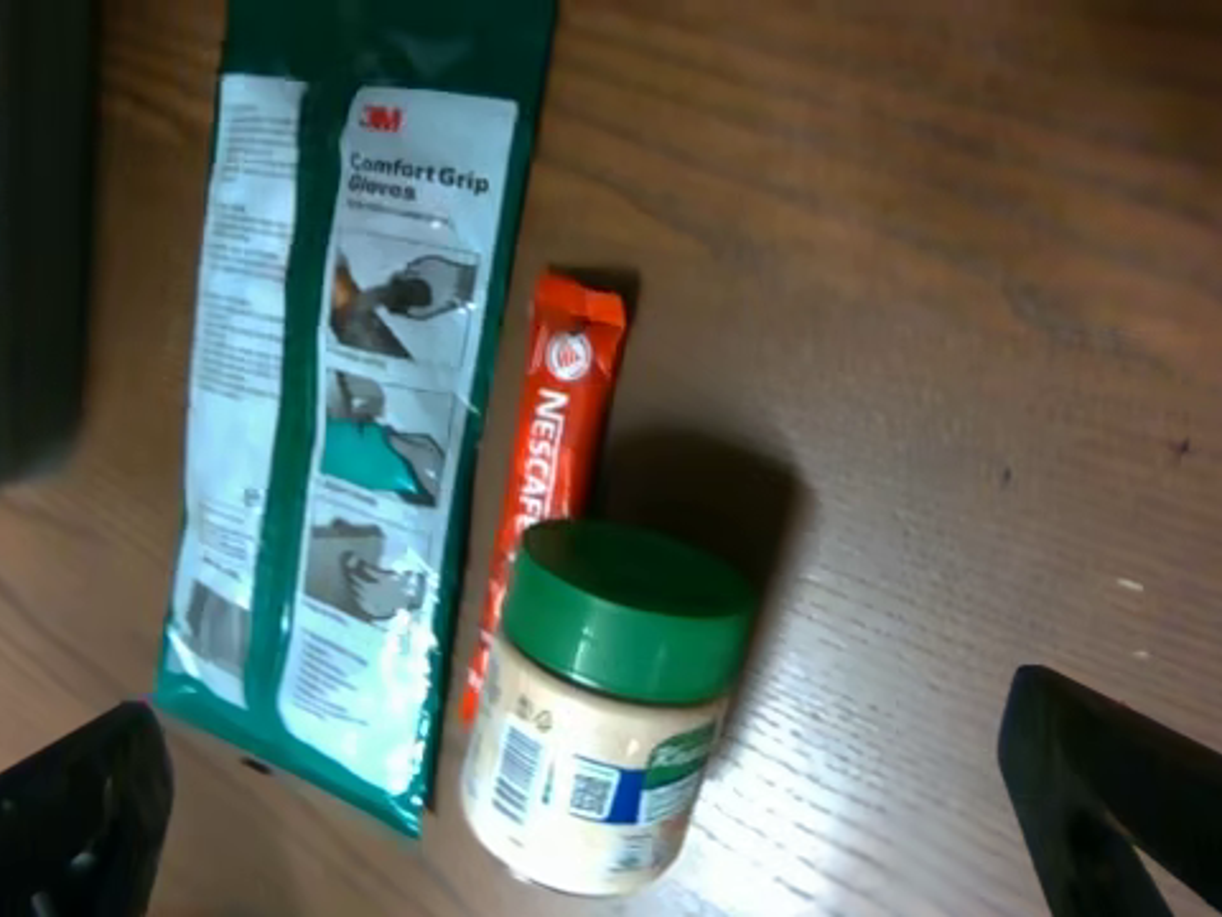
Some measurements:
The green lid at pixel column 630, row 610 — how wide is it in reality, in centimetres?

Looks like 6.1 centimetres.

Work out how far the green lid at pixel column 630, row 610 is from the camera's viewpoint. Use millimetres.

Close to 195 millimetres.

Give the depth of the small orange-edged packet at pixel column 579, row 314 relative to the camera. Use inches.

9.9 inches, roughly.

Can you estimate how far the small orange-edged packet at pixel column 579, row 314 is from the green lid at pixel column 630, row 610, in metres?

Somewhere around 0.098 metres.

